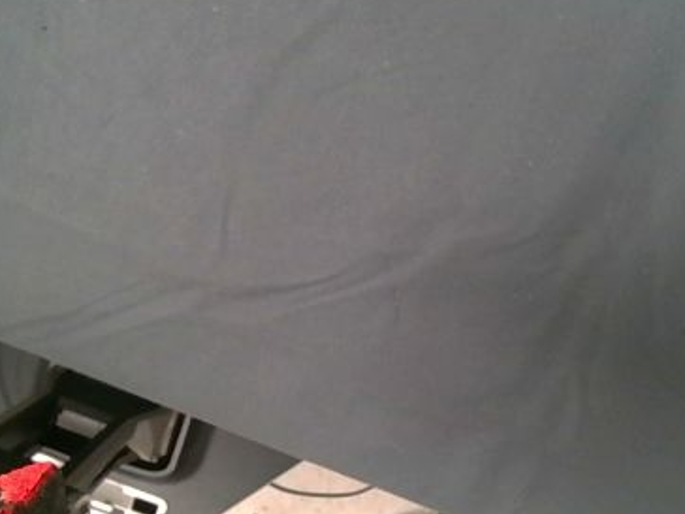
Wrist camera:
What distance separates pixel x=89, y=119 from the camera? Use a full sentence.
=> The z-distance from the camera to pixel x=89, y=119 is 12.0 inches.
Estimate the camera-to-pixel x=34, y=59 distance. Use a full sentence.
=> The camera is separated from pixel x=34, y=59 by 11.8 inches.
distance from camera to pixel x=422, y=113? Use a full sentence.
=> Pixel x=422, y=113 lies at roughly 11.4 inches from the camera.
